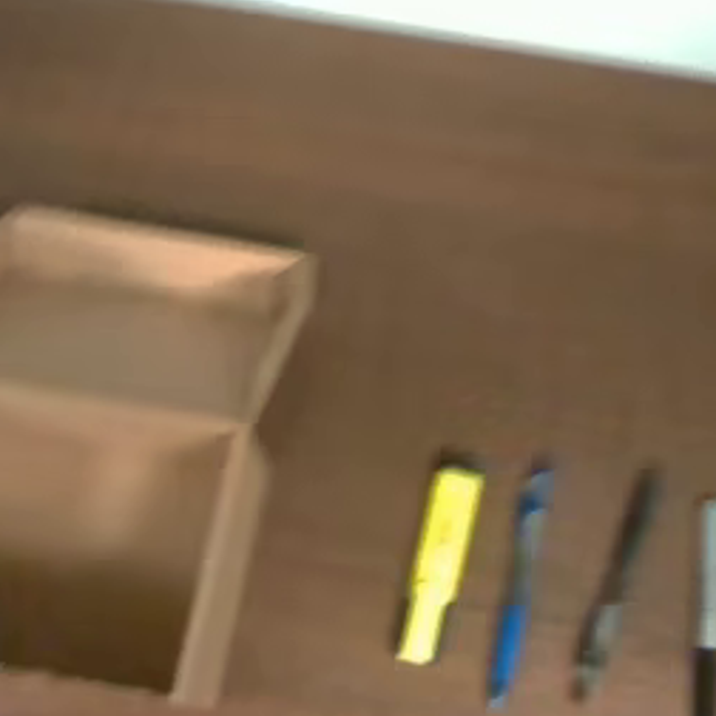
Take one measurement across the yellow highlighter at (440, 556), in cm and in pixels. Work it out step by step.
True span ≈ 11.2 cm
Opposite edges: (416, 664), (461, 468)
Apparent span = √((461 − 416)² + (664 − 468)²) = 201 px
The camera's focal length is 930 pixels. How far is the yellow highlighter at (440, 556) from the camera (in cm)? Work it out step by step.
Distance from the camera = focal length × true span ÷ apparent span = 930 × 11.2 ÷ 201 = 51.8 cm
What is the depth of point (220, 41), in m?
0.707
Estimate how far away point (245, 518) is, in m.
0.513
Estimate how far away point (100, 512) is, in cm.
55.0
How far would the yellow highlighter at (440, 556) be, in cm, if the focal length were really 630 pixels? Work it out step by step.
Distance from the camera = focal length × true span ÷ apparent span = 630 × 11.2 ÷ 201 = 35.1 cm
